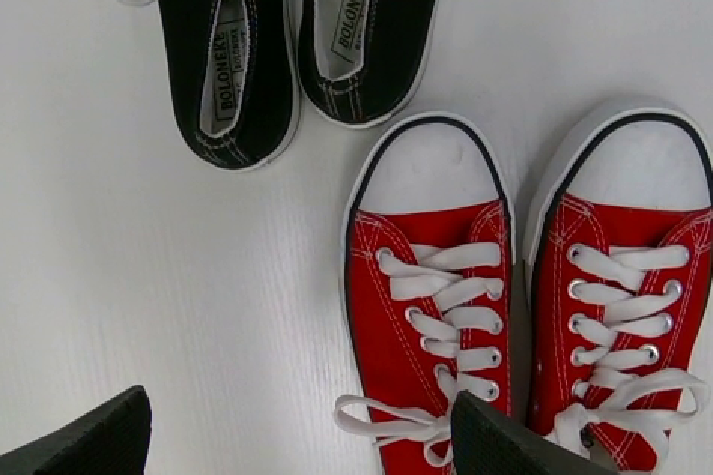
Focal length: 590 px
Q: To bring the red sneaker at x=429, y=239 over to the black loafer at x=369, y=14, does the robot need to move it down or up in the image?
A: Up.
Q: Tell me if the gripper is on the right or left side of the black loafer as shown in the photo.
A: Left.
Q: Along the horizontal axis, is the red sneaker right of the end effector? Yes or no?
A: Yes.
Q: If the gripper moves 10cm forward, will its fingertips undershoot the black loafer? Yes or no?
A: Yes.
